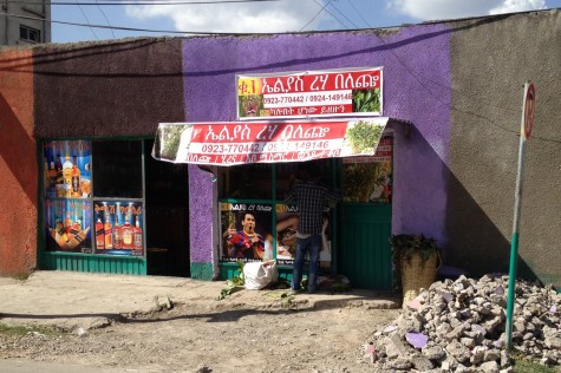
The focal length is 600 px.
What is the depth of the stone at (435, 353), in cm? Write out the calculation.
Edges: (422, 351), (445, 351)
True size ~ 21.9 cm
Size in pixels = 445 - 422 = 23 px
Distance from the camera = focal length * true size / size in pixels = 600 * 21.9 / 23 = 571.3 cm
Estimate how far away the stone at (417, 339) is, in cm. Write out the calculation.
Edges: (405, 339), (428, 339)
True size ~ 22.5 cm
Size in pixels = 428 - 405 = 23 px
Distance from the camera = focal length * true size / size in pixels = 600 * 22.5 / 23 = 587.0 cm
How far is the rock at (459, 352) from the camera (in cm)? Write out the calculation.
Edges: (448, 343), (468, 359)
True size ~ 24.6 cm
Size in pixels = sqrt((468 - 448)**2 + (359 - 343)**2) = 26 px
Distance from the camera = focal length * true size / size in pixels = 600 * 24.6 / 26 = 567.7 cm
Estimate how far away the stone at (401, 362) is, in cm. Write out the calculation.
Edges: (388, 363), (412, 365)
True size ~ 23.0 cm
Size in pixels = sqrt((412 - 388)**2 + (365 - 363)**2) = 24 px
Distance from the camera = focal length * true size / size in pixels = 600 * 23.0 / 24 = 575.0 cm
